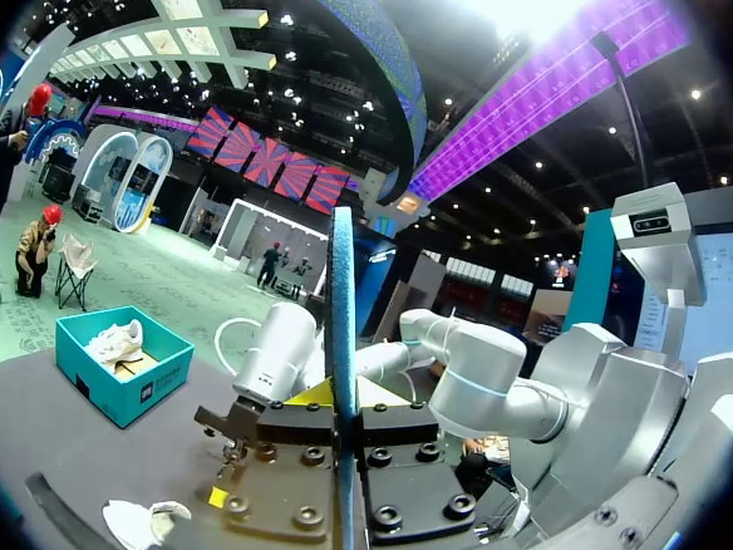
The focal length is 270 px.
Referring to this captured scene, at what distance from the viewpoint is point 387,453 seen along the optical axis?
0.07m

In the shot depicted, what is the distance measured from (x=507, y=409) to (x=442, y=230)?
7.52 meters

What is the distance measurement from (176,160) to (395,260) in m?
7.22

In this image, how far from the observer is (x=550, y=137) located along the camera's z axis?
11.970 feet

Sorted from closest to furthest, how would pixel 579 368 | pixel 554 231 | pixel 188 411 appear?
pixel 579 368
pixel 188 411
pixel 554 231

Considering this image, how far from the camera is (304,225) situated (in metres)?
7.03

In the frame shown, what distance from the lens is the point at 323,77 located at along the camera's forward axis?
175.54 inches

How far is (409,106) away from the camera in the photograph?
3.86 m

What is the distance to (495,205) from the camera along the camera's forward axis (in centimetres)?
646.3

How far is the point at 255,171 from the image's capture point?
6.62m

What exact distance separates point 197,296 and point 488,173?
6.61 meters

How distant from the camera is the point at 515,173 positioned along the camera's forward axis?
16.852 ft

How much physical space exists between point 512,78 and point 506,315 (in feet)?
19.04

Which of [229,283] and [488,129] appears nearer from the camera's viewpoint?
[488,129]

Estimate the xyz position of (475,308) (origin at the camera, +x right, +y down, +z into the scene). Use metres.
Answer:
(2.930, 0.882, 6.720)

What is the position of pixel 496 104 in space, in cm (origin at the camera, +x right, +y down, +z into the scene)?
(203.6, -265.5, 315.2)

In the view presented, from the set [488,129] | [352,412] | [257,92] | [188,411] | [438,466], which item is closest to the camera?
[438,466]

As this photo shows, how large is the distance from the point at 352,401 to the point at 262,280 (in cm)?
725.4

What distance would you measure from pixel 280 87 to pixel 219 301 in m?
5.18

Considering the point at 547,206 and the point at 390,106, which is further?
the point at 547,206

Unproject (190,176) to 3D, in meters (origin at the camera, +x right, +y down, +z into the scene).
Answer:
(-5.154, -2.947, 6.178)

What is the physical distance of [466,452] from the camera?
1545 mm
